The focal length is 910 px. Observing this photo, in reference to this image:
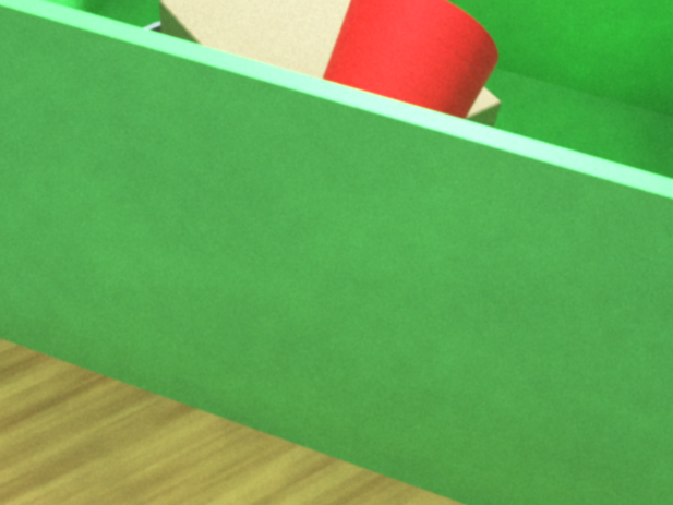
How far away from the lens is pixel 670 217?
24.3 cm

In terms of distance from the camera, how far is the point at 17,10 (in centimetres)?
27.0

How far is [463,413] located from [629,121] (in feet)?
0.957

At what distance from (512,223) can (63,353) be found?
10.26 inches

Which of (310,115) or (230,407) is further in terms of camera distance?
(230,407)

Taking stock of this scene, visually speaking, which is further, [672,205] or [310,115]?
[310,115]

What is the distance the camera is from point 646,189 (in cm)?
23.9

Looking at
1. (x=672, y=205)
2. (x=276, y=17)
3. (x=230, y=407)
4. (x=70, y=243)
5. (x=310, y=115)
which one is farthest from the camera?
(x=276, y=17)

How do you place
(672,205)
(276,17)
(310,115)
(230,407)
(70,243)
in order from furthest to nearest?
1. (276,17)
2. (230,407)
3. (70,243)
4. (310,115)
5. (672,205)

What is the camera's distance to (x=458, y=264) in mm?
288

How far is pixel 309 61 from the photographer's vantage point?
1.427 ft

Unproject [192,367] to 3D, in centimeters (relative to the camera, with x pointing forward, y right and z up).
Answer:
(40.5, -6.4, -5.1)

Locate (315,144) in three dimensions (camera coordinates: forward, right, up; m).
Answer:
(0.269, -0.006, 0.032)

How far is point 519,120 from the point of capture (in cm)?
56.6

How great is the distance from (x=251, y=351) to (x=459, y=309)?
10.6 cm

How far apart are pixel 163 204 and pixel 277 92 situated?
0.080 metres

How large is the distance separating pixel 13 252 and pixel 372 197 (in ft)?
0.592

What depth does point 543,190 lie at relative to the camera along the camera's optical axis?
25.2 centimetres

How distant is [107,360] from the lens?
16.95 inches

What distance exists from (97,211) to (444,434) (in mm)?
164

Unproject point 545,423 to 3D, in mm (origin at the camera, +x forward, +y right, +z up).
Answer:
(341, 78, -64)

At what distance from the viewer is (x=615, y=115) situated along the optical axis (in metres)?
0.574
